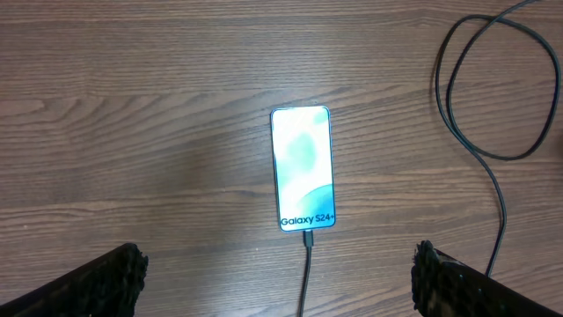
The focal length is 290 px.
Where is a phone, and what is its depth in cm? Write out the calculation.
Location: (302, 142)
Endpoints: (299, 108), (307, 229)
Size in pixels = sqrt((307 - 299)^2 + (229 - 108)^2) = 121 px
Actual size ≈ 15.7 cm
Depth = focal length * actual size / size in pixels = 290 * 15.7 / 121 = 37.6 cm
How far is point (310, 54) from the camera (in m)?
0.372
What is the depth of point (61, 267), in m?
0.342
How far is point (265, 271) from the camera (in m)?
0.377
